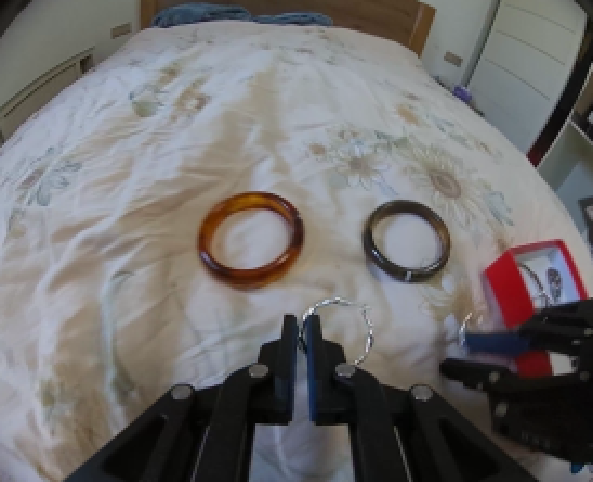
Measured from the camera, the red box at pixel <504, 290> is 0.165 m away.
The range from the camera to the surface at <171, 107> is 0.281 m.
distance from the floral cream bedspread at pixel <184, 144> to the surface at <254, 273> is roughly 0.135 m
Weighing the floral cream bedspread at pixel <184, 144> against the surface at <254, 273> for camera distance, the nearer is the surface at <254, 273>.
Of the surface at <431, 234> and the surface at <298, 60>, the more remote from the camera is the surface at <298, 60>.
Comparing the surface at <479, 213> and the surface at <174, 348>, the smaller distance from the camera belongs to the surface at <174, 348>.
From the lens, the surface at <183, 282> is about 0.149 m away.
